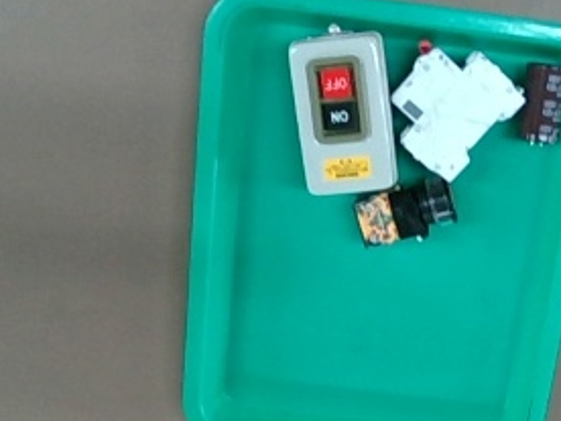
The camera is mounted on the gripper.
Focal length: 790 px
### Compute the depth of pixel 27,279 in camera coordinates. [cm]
approx. 61.1 centimeters

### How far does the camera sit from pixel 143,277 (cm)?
approx. 59.6 centimeters

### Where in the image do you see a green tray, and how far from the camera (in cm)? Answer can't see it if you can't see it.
375,338, 58.0 centimeters

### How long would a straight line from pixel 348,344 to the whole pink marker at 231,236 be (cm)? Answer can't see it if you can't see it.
can't see it

